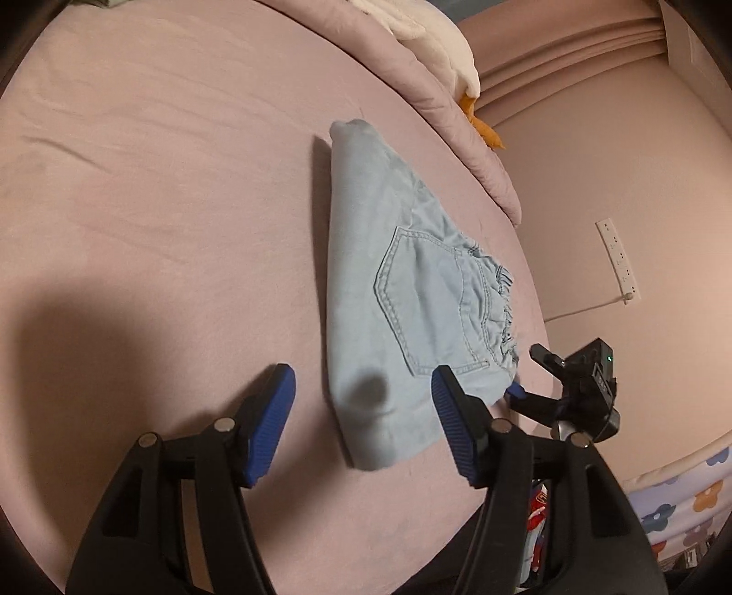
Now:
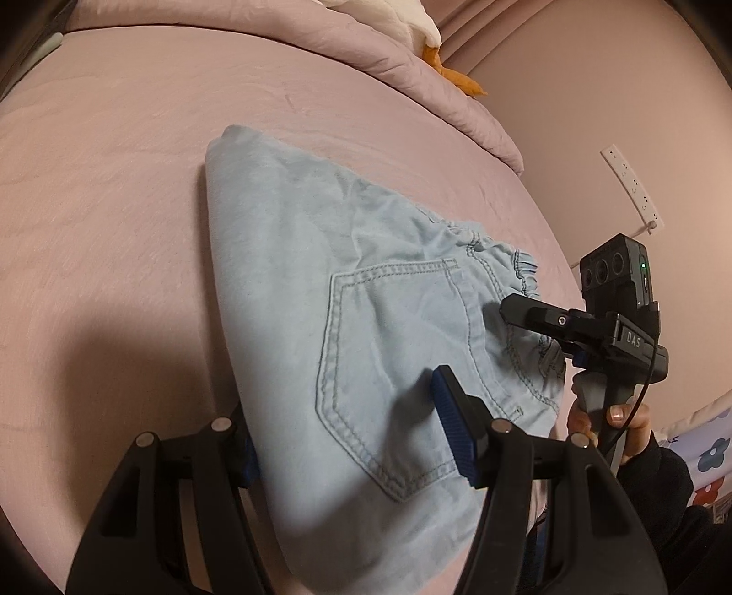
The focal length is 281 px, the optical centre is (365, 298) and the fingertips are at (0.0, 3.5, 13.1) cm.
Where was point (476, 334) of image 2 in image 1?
[466, 301]
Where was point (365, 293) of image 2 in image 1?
[411, 243]
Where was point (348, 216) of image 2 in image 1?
[412, 199]
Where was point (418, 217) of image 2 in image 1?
[445, 216]
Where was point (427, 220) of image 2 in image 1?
[447, 224]
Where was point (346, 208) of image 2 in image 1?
[412, 194]
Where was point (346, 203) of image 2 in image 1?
[412, 191]
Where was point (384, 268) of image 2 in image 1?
[424, 234]
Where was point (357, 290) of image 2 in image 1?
[408, 240]
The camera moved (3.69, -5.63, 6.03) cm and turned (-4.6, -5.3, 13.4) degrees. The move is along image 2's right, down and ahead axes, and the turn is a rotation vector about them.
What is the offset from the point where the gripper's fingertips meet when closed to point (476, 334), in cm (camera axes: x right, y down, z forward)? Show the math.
In image 1: (466, 301)
Lens distortion: small
Without the rotation = (466, 301) rotated by (4.6, 5.3, -13.4) degrees = (492, 251)
Disparity in y = 251 - 334 = -83 px
Pixels from centre = 251 - 298 = -47 px
Depth = (focal length × move down - pixels from centre × move ahead) / disparity = (281 × (-5.63) - (-47) × 6.03) / (-83) = (-1582.03 - (-283.41)) / (-83) = -1298.62 / (-83) = 15.6 cm
Right of the camera ≈ 6.6 cm
Down from the camera ≈ 2.1 cm
From the fingertips = (right, down, depth) - fingertips = (6.6, 2.1, 15.6) - (0.0, 3.5, 13.1) = (6.6, -1.4, 2.5) cm
Is that point where the fingertips would close? no
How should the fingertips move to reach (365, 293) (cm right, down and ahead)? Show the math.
In image 1: (411, 243)
Lens distortion: small
Without the rotation = (411, 243) rotated by (4.6, 5.3, -13.4) degrees = (422, 205)
Disparity in y = 205 - 293 = -88 px
Pixels from centre = 205 - 298 = -93 px
Depth = (focal length × move down - pixels from centre × move ahead) / disparity = (281 × (-5.63) - (-93) × 6.03) / (-88) = (-1582.03 - (-560.79)) / (-88) = -1021.24 / (-88) = 11.6 cm
Right of the camera = (x - centre x) × depth / focal length = (365 - 365) × 11.6 / 281 = 0.0 cm
Down from the camera = (y - centre y) × depth / focal length = (293 - 298) × 11.6 / 281 = -0.2 cm
From the fingertips = (right, down, depth) - fingertips = (0.0, -0.2, 11.6) - (0.0, 3.5, 13.1) = (0.0, -3.7, -1.5) cm
Is that point where the fingertips would close? no
